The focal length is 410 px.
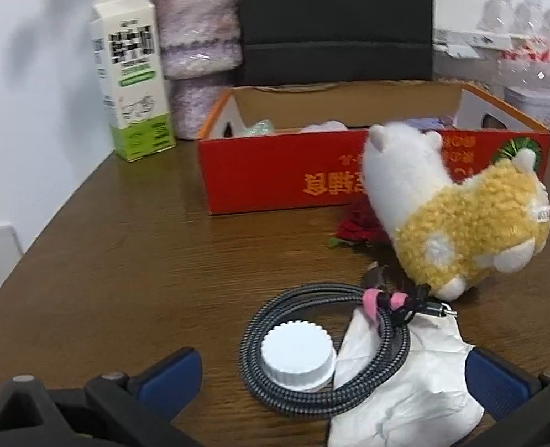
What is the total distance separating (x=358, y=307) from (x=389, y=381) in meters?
0.057

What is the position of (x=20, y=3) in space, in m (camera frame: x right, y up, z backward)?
(-0.470, 0.393, -0.557)

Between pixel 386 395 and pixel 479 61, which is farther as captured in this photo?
pixel 479 61

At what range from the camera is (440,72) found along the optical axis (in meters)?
0.530

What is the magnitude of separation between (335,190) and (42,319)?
0.260 m

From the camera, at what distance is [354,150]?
1.094 ft

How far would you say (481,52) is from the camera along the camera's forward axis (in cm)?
49.2

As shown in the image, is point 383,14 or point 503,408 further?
point 383,14

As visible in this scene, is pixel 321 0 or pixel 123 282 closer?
pixel 123 282

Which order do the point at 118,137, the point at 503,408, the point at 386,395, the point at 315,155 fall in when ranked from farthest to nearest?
1. the point at 118,137
2. the point at 315,155
3. the point at 386,395
4. the point at 503,408

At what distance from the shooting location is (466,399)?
0.526 ft

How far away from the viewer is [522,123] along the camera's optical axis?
37.0 centimetres

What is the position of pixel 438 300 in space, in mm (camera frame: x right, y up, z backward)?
(100, -47, -236)

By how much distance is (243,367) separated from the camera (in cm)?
20.1

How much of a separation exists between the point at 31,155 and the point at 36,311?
0.557 meters

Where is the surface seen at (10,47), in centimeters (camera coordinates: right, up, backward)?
(-49.8, 32.4, -59.5)

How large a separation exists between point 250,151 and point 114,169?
10.49 inches

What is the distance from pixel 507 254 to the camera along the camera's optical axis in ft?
0.608

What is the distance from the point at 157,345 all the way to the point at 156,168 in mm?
303

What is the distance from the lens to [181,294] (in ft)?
0.907

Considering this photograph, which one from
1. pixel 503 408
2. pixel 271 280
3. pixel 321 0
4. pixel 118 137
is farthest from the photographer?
pixel 118 137

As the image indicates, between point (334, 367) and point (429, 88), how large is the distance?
1.475 feet

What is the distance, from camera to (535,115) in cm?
51.0
